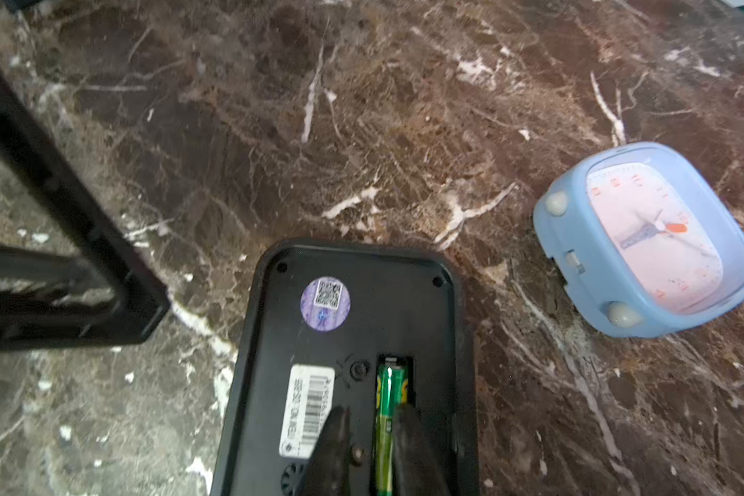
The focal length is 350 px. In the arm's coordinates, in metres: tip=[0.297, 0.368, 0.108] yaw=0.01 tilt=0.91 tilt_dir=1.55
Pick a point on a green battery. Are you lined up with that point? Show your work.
Green battery: at (388, 382)
Where the gripper would land, going straight down: (363, 413)
Error right in the picture ≈ 0.011 m
Error up in the picture ≈ 0.011 m
Picture right, in the arm's axes = (cos(yaw), sin(yaw)) = (cos(0.01), sin(0.01)) = (1.000, 0.010)
Picture up, in the arm's axes = (-sin(yaw), cos(yaw)) = (-0.010, 1.000)
Move = error right × picture right + error up × picture up = 0.011 × (1.000, 0.010) + 0.011 × (-0.010, 1.000) = (0.011, 0.011) m
Target = tip + move = (0.297, 0.368) + (0.011, 0.011) = (0.308, 0.379) m
Distance to move = √(0.011² + 0.011²) = 0.016 m
Lined up (within 0.02 m)? 0.016 < 0.02, so yes
